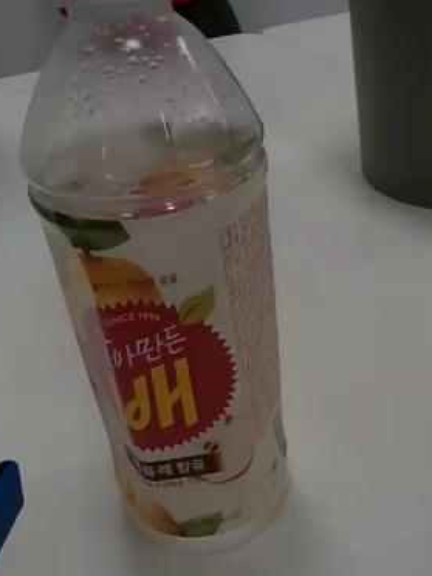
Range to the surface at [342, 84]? 701 mm.
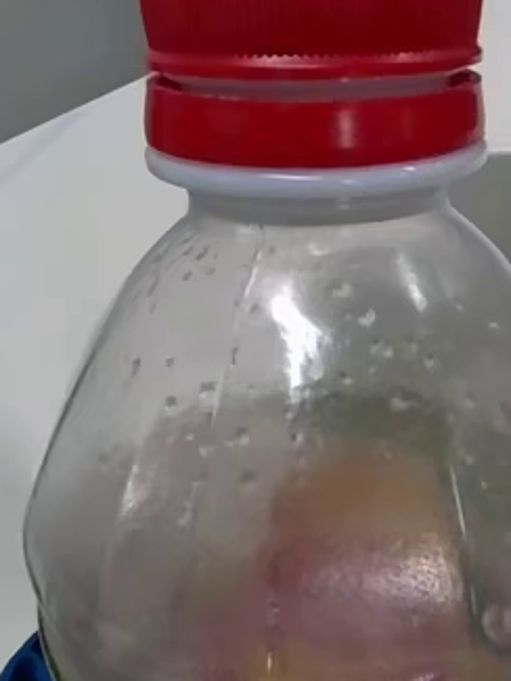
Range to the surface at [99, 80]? 1547 mm.
